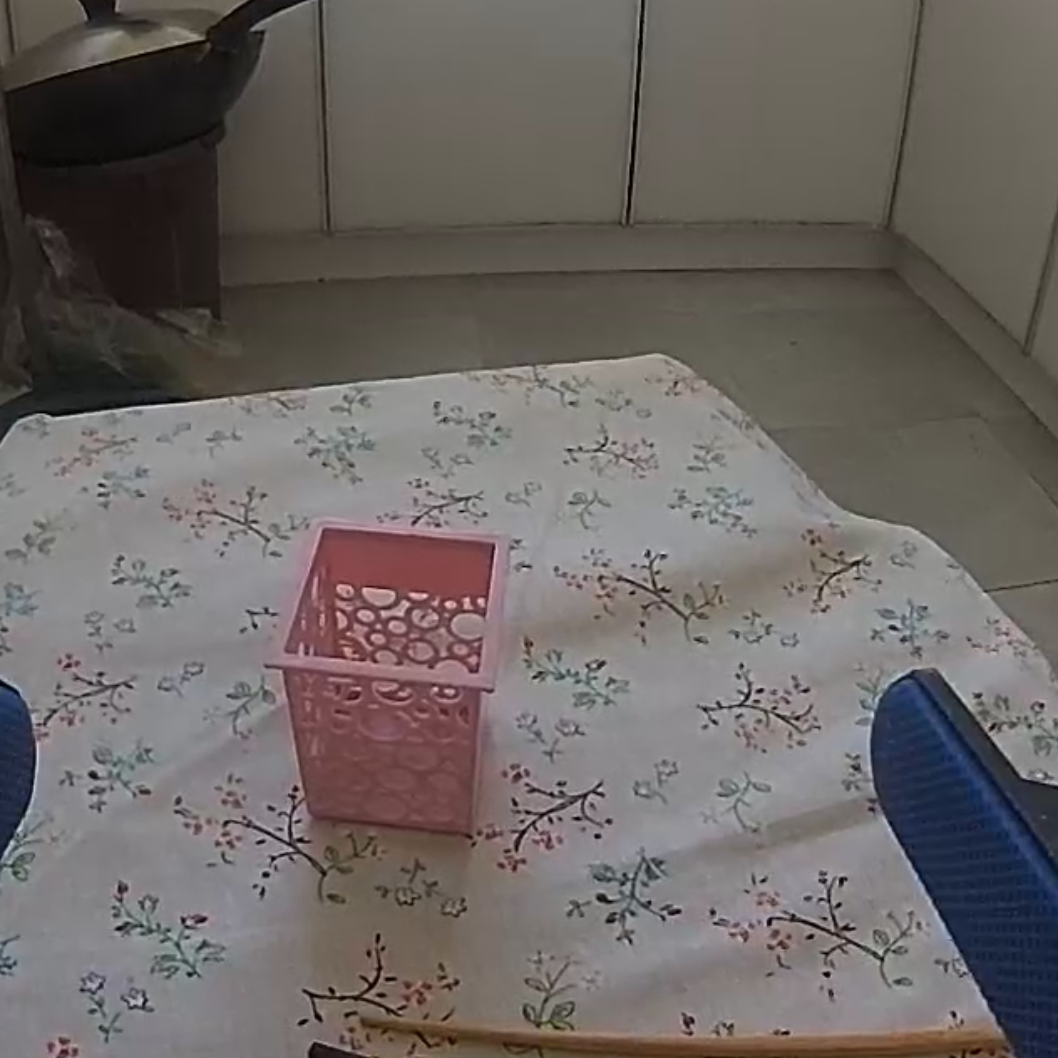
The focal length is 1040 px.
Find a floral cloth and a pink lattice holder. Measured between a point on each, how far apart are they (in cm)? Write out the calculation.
Floral cloth: pixel (677, 857), depth ≈ 36.5 cm
Pink lattice holder: pixel (379, 729), depth ≈ 34.7 cm
Offset across the image ≈ 12.8 cm
Depth offset = 36.5 − 34.7 = 1.8 cm
Total distance = √(offset across the image² + depth offset²) = √(12.8² + 1.8²) = 12.9 cm
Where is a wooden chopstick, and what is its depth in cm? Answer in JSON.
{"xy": [436, 1032], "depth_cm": 30.3}
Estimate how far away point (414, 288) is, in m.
1.381
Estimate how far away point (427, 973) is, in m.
0.324
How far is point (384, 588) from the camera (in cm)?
39.4
